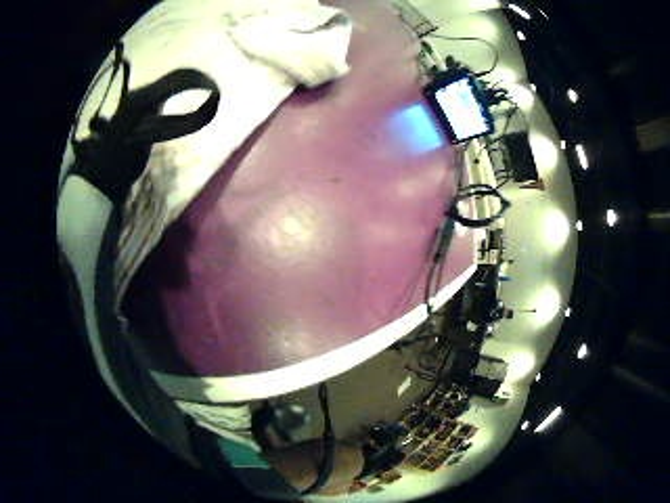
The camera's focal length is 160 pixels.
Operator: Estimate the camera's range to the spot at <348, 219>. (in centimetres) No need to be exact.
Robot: Approximately 15 centimetres.
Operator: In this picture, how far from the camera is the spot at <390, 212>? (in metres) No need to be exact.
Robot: Approximately 0.18 metres.
